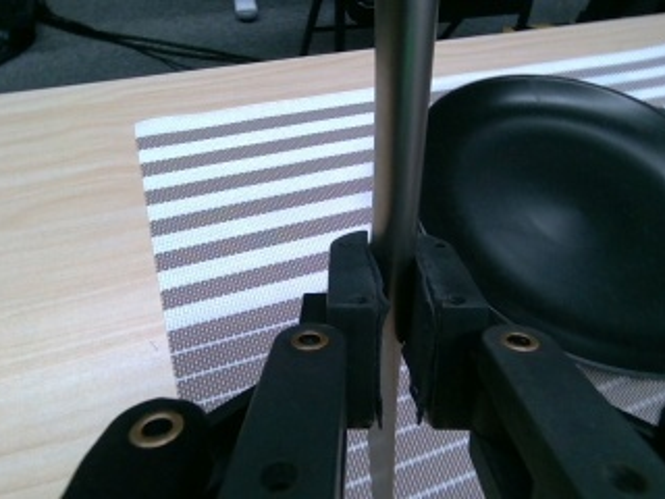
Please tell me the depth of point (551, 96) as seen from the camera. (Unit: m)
Close to 0.295 m.
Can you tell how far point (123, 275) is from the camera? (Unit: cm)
The depth is 23.0 cm.
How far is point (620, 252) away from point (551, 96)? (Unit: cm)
Approximately 11.7 cm.
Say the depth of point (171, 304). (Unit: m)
The camera is 0.222 m from point (171, 304).
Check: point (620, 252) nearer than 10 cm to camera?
No
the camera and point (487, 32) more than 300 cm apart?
No
